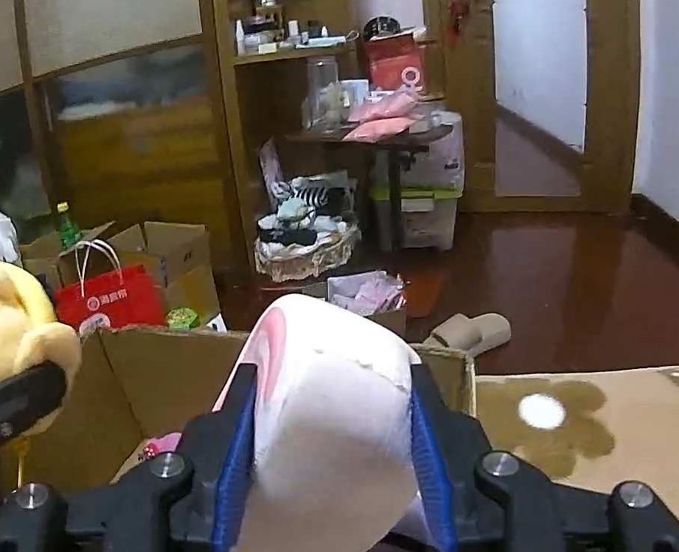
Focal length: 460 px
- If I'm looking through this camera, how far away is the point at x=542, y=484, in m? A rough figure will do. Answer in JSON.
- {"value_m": 0.07}
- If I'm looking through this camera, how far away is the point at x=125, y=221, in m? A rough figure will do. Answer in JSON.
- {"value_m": 1.43}
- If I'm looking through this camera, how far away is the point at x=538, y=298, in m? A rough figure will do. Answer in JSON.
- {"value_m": 1.30}
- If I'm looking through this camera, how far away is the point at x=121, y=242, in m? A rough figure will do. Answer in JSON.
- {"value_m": 1.22}
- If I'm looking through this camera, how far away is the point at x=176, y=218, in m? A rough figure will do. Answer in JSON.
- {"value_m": 1.39}
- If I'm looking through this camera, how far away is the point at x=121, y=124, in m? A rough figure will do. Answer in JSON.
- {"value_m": 1.30}
